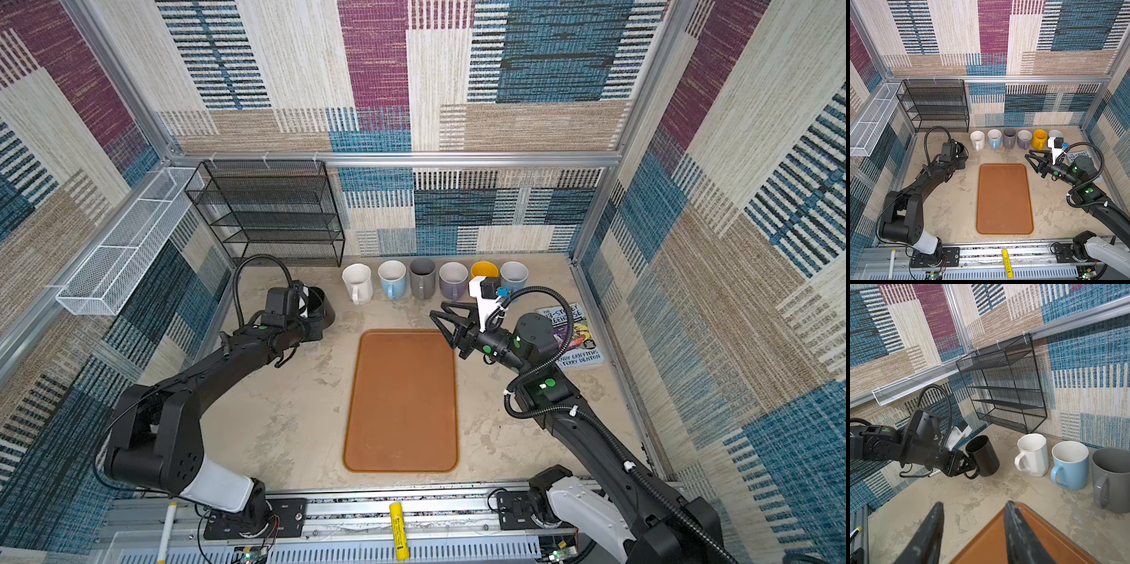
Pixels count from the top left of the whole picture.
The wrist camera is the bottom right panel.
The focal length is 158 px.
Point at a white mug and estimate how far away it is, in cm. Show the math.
Location: (1032, 458)
Opposite edges: (1017, 455), (1048, 455)
Size in pixels = 1048 − 1017 = 31 px
Physical size ≈ 8.9 cm
Depth = focal length × physical size ÷ size in pixels = 158 × 8.9 ÷ 31 = 45.4 cm
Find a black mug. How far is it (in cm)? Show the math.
Location: (983, 455)
Opposite edges: (974, 460), (994, 450)
Size in pixels = √((994 − 974)² + (460 − 450)²) = 22 px
Physical size ≈ 6.8 cm
Depth = focal length × physical size ÷ size in pixels = 158 × 6.8 ÷ 22 = 48.8 cm
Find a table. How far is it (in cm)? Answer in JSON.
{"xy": [995, 492], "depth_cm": 51.3}
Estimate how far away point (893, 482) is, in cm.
74.5
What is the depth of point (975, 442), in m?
0.518
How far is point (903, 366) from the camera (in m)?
0.694
